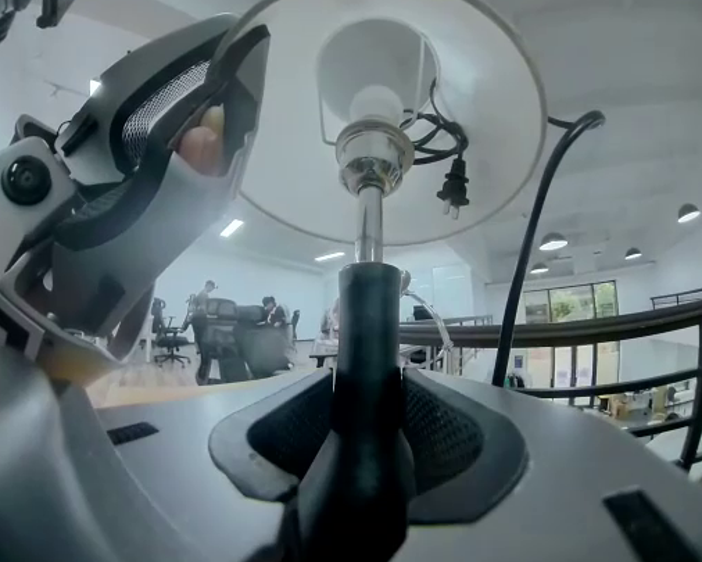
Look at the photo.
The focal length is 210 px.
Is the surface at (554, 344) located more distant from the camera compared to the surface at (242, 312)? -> nope
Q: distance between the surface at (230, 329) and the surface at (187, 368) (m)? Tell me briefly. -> That's roughly 2.65 meters.
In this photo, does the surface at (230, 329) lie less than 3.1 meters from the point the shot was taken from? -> yep
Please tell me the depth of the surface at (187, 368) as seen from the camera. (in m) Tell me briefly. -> That's 3.01 meters.
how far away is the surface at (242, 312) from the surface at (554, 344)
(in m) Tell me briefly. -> The distance is about 1.80 meters.
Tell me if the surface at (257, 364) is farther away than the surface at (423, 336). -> yep
